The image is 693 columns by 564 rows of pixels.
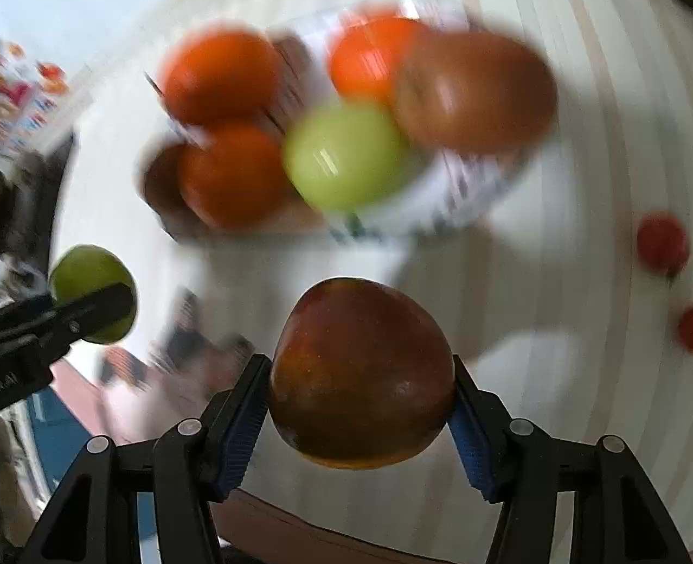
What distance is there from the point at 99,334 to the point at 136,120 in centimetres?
30.0

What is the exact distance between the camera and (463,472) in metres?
0.15

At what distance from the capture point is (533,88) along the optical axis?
7.6 centimetres

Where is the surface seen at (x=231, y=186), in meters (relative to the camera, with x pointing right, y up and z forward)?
(-0.056, 0.047, 0.153)

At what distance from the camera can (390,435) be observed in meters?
0.08

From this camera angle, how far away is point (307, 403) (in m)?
0.08

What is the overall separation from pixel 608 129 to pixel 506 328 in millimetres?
120

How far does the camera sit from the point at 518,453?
62 millimetres

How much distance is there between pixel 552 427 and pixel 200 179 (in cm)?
21.5

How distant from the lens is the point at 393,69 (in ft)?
0.39

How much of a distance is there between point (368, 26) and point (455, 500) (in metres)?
0.24

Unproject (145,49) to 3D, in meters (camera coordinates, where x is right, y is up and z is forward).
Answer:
(-0.284, 0.322, 0.320)

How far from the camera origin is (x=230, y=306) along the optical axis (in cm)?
21.2

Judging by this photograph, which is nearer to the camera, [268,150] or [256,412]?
[256,412]

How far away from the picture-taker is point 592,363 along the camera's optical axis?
0.12 m

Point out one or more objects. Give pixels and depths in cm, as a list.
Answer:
- dark red apple (362, 376): 7.7 cm

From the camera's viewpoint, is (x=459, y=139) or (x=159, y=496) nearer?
(x=159, y=496)

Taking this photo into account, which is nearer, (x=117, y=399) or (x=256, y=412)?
(x=256, y=412)
